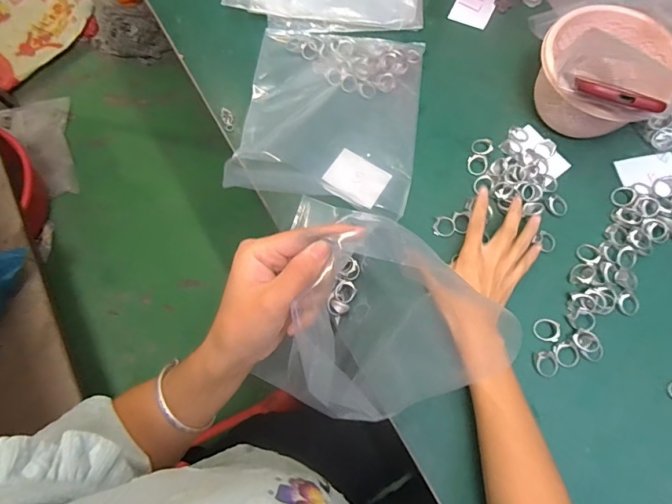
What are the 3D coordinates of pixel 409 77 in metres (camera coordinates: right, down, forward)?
(0.096, -0.229, 0.553)

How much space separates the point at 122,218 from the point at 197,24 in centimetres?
87.5

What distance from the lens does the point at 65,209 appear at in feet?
4.162

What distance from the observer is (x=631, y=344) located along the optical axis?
46.3 cm

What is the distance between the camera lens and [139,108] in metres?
1.318

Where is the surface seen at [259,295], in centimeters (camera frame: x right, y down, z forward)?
(-5.0, 2.8, 26.9)

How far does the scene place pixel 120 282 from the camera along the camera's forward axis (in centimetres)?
125.8

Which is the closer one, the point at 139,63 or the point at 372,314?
the point at 372,314

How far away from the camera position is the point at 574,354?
0.455 metres

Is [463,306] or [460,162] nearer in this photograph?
[463,306]

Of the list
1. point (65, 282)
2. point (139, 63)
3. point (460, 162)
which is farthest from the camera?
point (139, 63)

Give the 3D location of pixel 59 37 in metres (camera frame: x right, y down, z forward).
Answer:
(-0.963, -0.744, 1.404)

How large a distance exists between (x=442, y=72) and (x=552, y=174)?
0.651ft

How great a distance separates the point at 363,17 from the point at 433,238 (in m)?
0.324

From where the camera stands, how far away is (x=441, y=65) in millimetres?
575

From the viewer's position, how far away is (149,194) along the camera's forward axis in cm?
129.3

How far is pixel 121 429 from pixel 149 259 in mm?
1046

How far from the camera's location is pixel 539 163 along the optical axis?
531 millimetres

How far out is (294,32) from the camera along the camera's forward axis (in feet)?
1.910

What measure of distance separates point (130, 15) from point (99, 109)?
0.317 meters

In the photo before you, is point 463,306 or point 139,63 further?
point 139,63

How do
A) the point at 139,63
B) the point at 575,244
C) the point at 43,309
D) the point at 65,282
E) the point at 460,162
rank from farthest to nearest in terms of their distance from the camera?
the point at 139,63 > the point at 65,282 > the point at 43,309 > the point at 460,162 > the point at 575,244

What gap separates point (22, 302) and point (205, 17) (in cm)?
81.8
